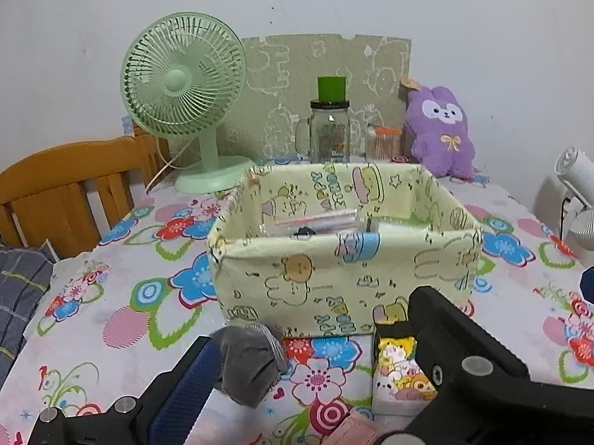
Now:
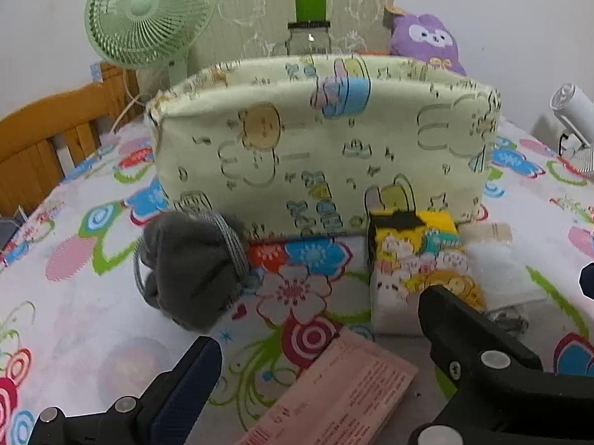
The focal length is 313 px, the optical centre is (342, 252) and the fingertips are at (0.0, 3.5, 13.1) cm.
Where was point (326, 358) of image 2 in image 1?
[341, 430]
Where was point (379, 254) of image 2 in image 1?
[380, 360]
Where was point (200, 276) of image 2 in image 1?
[254, 372]
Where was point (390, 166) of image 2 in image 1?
[392, 291]
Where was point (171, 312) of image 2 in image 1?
[231, 394]
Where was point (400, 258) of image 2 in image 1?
[395, 362]
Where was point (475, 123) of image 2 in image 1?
[460, 257]
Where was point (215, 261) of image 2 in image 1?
[264, 362]
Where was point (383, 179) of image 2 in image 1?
[387, 300]
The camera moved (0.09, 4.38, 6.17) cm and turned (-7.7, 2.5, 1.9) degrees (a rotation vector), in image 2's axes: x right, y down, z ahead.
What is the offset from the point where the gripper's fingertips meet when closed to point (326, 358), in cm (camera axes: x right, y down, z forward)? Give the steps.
Match in image 1: (341, 430)
Lens distortion: too large to triangulate
Depth by eye ~ 12.4 cm
Right of the camera ~ -0.6 cm
Down from the camera ~ 4.4 cm
Offset = (right, down, depth) - fingertips = (-0.6, 4.4, 12.4) - (0.0, 3.5, 13.1) = (-0.6, 0.9, -0.7) cm
Would the fingertips close on that exact spot? yes
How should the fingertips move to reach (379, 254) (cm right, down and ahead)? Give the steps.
Match in image 1: (380, 360)
Lens distortion: too large to triangulate
Depth by eye ~ 15.1 cm
Right of the camera = (x - centre x) * depth / focal length = (379 - 342) * 15.1 / 313 = 1.8 cm
Down from the camera = (y - centre y) * depth / focal length = (254 - 252) * 15.1 / 313 = 0.1 cm
Offset = (right, down, depth) - fingertips = (1.8, 0.1, 15.1) - (0.0, 3.5, 13.1) = (1.8, -3.4, 2.0) cm
Would the fingertips close on that exact spot? no
